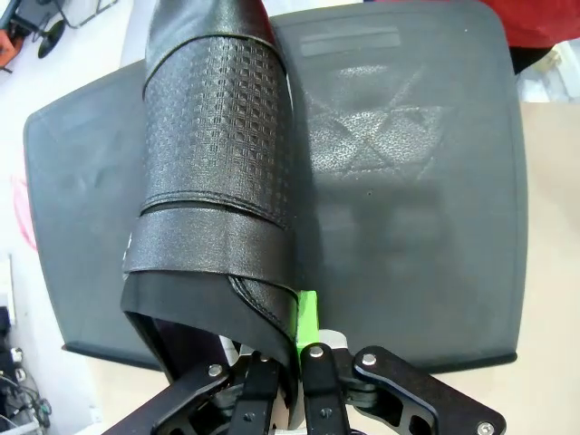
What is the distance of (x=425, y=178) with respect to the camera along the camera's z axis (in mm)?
186

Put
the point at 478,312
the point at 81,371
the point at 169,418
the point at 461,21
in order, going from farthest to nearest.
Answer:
the point at 81,371 > the point at 478,312 > the point at 461,21 > the point at 169,418

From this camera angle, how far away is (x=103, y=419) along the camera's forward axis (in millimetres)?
338

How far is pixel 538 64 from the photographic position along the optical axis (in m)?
0.959

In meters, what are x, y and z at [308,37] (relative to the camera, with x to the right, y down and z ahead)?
(0.010, -0.117, 0.185)

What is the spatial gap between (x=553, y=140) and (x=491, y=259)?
0.572 ft

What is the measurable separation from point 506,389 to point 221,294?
29.4 centimetres

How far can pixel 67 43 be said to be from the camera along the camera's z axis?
68.41 inches

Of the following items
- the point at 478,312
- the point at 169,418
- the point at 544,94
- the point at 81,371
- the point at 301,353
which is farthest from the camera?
the point at 81,371

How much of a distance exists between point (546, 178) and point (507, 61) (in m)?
0.146

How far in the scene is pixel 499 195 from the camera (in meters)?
0.176

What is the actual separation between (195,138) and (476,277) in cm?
18.3

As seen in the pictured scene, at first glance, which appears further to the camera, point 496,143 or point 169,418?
point 496,143

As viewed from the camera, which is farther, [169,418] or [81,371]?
[81,371]

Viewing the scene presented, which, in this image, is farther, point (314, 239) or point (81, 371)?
point (81, 371)

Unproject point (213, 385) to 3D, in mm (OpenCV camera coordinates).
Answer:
(-25, 51, 93)

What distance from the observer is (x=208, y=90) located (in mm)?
122

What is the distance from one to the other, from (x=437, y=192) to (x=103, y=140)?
0.249 metres

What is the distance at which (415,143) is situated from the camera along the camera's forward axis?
0.602ft

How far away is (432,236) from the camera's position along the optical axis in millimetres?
191

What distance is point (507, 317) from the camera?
186 millimetres

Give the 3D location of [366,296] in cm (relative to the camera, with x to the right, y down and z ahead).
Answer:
(4.7, 4.8, 20.6)

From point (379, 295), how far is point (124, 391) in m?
0.333
